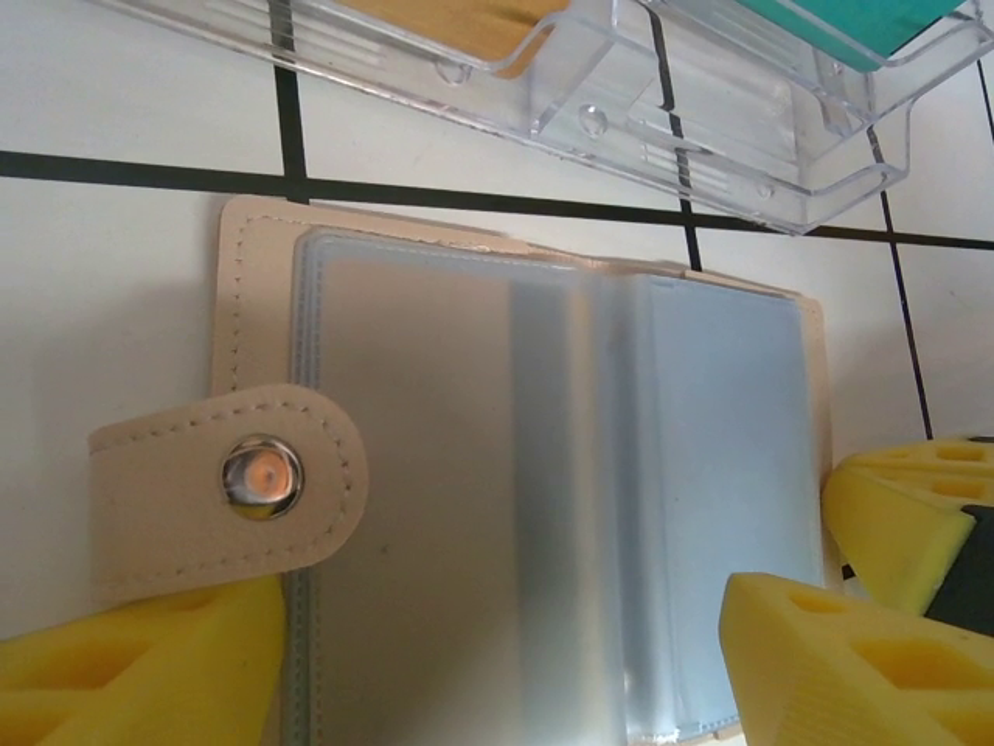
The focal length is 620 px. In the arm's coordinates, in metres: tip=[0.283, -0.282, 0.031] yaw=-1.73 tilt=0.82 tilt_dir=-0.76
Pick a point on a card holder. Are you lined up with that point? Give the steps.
Card holder: pixel (465, 512)
Where the gripper would land if lowered vertically: (455, 586)
Gap right in the picture ≈ 0.002 m
Gap up in the picture ≈ 0.012 m
Picture right, in the arm's axes = (cos(yaw), sin(yaw)) = (cos(-1.73), sin(-1.73)) = (-0.159, -0.987)
Picture up, in the arm's axes = (-sin(yaw), cos(yaw)) = (0.987, -0.159)
Move = gap right * picture right + gap up * picture up = 0.002 * (-0.159, -0.987) + 0.012 * (0.987, -0.159) = (0.012, -0.004) m
Goal = tip + move = (0.283, -0.282) + (0.012, -0.004) = (0.295, -0.286) m
Distance to move = sqrt(0.012^2 + (-0.004)^2) = 0.013 m
Lined up (within 0.02 m)? 0.013 < 0.02, so yes
